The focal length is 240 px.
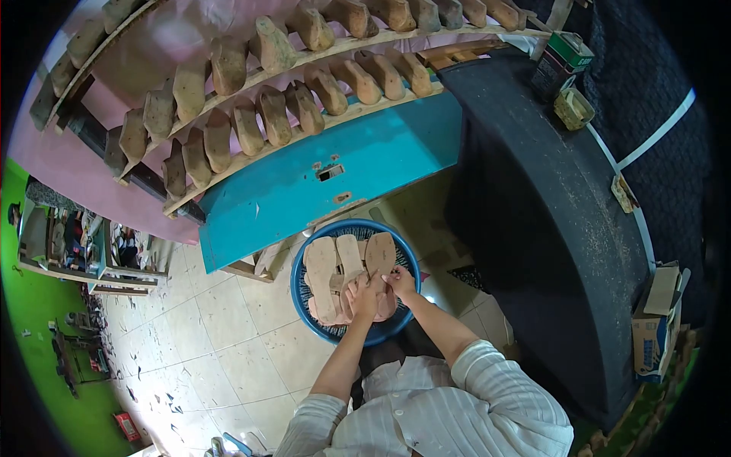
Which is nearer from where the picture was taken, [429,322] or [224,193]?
[429,322]

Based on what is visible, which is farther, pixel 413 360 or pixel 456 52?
pixel 456 52

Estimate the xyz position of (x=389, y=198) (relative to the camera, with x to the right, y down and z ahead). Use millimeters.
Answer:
(182, -185, 1389)

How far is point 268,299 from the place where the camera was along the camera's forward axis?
4.120 feet

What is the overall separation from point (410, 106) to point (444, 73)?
10.62 inches

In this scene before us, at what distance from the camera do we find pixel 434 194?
1352mm

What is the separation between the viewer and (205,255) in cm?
71.1

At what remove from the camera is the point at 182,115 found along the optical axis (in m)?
0.277

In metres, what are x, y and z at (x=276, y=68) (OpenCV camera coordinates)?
(-0.134, -0.261, 0.298)

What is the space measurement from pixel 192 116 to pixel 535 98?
94.1 cm

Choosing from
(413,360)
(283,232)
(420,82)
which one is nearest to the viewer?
(413,360)

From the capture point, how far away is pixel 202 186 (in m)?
0.480

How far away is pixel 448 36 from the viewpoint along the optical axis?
0.772m

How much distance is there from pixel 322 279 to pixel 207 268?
0.442 meters

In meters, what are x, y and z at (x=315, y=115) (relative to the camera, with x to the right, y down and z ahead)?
(-0.094, -0.249, 0.462)

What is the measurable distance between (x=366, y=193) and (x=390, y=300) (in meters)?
0.334

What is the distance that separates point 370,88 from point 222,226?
65.3 centimetres

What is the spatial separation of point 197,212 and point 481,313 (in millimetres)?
1455

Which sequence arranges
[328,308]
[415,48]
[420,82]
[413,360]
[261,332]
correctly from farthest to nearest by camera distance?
[261,332], [415,48], [328,308], [420,82], [413,360]

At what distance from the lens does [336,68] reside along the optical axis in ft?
1.759

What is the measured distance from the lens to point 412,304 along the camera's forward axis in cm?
52.9

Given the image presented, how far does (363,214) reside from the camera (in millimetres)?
1327
